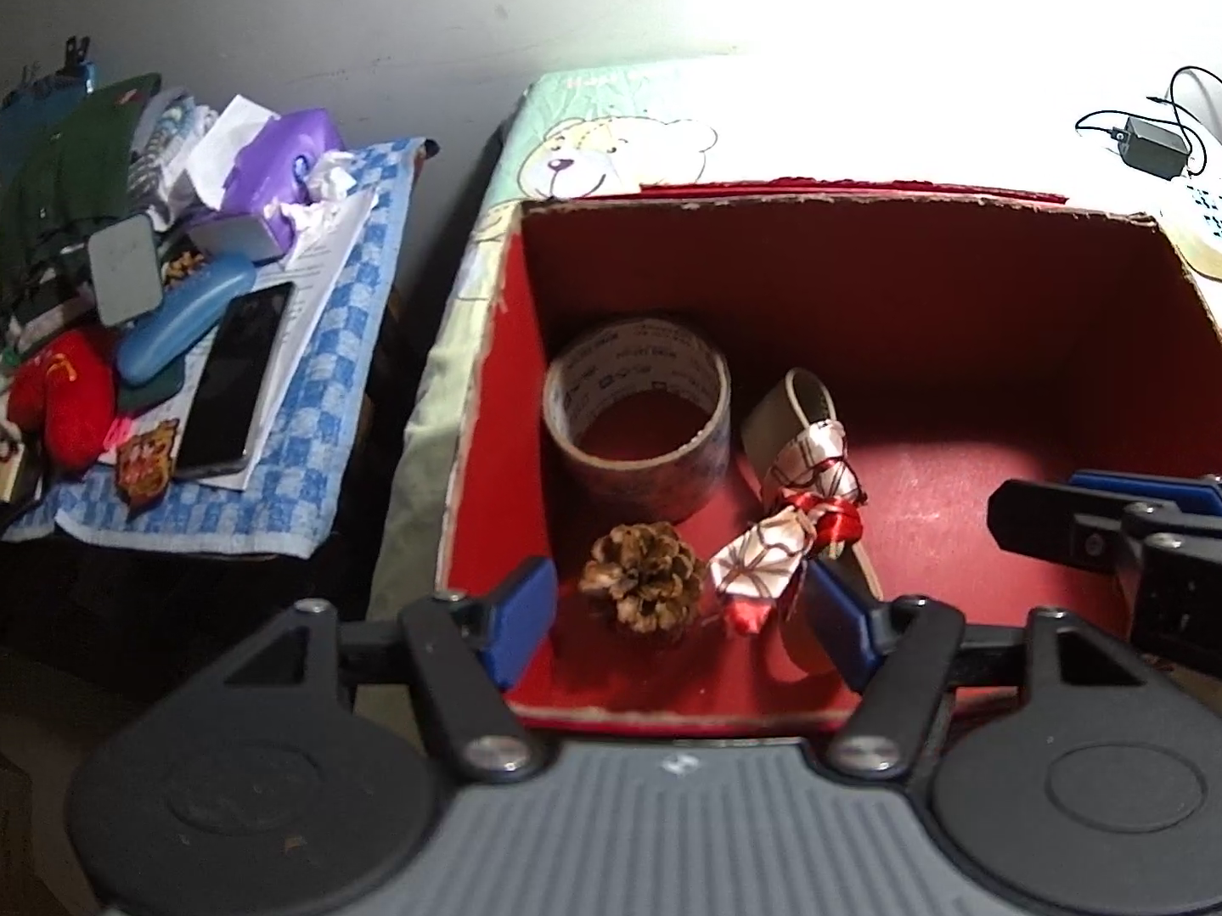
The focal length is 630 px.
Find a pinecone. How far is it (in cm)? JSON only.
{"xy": [644, 572], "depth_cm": 24.7}
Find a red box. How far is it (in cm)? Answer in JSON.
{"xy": [984, 339], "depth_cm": 30.3}
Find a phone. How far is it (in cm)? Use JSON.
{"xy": [220, 423], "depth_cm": 35.6}
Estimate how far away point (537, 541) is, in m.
0.253
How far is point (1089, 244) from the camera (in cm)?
24.5
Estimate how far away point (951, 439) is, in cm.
31.8
